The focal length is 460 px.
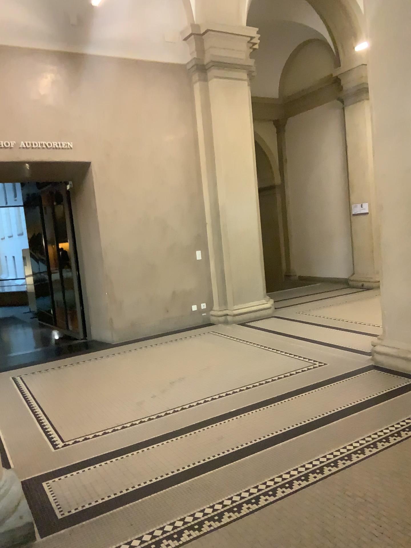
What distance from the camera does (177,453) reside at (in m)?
3.21

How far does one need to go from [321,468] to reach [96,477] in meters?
1.44

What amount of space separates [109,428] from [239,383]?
1.39 meters

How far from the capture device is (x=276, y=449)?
3.13m

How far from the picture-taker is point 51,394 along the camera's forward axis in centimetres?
465

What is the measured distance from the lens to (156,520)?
2.48 m

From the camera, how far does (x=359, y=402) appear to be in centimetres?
375

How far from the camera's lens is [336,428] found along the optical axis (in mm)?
3350

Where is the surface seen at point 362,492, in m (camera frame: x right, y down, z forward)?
(0.88, 1.26, 2.57)

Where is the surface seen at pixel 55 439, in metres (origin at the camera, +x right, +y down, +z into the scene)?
(-1.17, 1.35, 3.60)

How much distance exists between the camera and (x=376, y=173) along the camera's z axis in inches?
183

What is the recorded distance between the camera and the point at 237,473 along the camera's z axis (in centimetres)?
288

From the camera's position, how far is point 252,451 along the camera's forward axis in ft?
10.3

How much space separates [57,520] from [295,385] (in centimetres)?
245

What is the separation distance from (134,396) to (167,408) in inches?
20.4

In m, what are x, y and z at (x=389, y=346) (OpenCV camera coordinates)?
(1.86, 0.79, 4.58)
